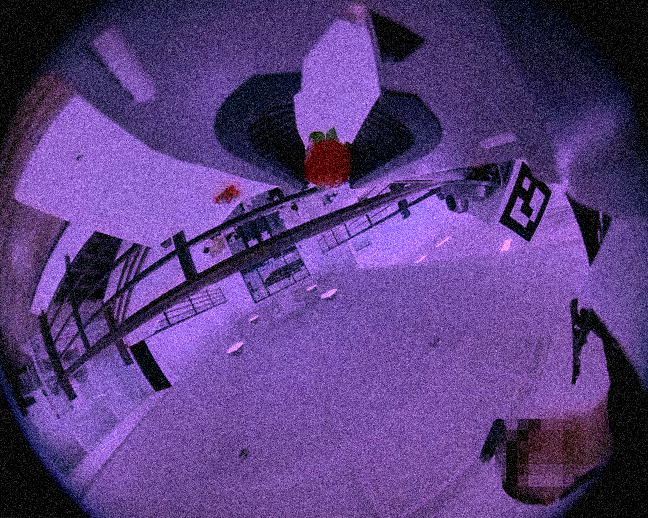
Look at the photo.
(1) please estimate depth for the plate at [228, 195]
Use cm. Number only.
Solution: 49
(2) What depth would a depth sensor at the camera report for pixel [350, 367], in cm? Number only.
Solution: 296
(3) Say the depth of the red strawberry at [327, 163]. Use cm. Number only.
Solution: 9
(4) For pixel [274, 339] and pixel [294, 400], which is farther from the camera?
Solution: pixel [274, 339]
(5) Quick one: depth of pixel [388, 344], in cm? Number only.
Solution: 300
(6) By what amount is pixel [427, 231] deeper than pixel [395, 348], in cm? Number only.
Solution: 333
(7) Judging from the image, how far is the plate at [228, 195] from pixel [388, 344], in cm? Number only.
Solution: 371
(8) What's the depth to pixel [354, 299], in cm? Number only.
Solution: 525
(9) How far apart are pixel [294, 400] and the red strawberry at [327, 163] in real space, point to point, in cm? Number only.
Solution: 411
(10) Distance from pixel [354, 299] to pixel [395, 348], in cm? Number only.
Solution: 253
